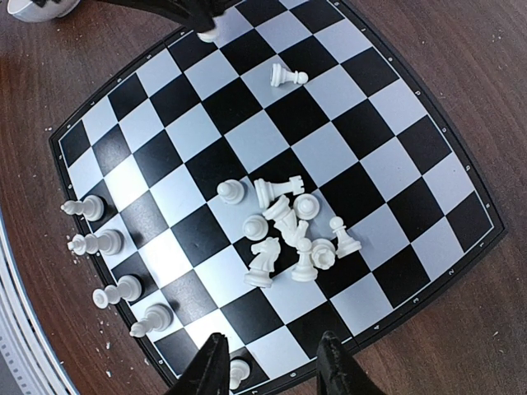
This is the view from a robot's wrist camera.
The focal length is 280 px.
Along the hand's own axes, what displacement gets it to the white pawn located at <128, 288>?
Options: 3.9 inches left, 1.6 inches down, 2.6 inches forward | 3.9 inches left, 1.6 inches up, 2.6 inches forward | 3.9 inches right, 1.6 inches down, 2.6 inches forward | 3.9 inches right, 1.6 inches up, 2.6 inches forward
3.9 inches left, 1.6 inches down, 2.6 inches forward
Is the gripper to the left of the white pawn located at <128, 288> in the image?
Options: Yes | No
No
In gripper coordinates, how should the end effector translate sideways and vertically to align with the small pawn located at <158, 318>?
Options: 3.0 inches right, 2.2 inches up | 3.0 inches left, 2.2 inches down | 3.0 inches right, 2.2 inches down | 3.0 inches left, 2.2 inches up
3.0 inches left, 2.2 inches down
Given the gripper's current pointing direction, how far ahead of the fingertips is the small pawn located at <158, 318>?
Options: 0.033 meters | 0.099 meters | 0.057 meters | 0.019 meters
0.057 meters
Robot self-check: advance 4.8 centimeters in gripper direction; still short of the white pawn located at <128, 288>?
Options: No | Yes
Yes
